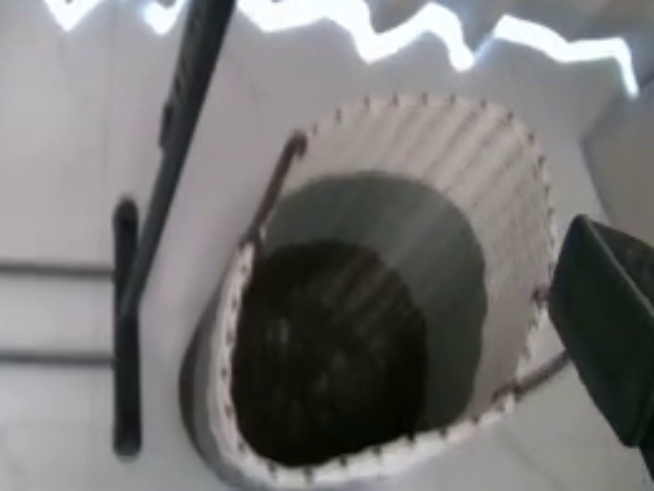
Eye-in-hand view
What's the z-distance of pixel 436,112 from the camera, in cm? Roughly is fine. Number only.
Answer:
98
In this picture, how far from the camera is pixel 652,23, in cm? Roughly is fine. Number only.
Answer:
171
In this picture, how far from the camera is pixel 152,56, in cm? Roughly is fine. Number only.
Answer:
142
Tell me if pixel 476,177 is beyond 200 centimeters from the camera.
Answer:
no
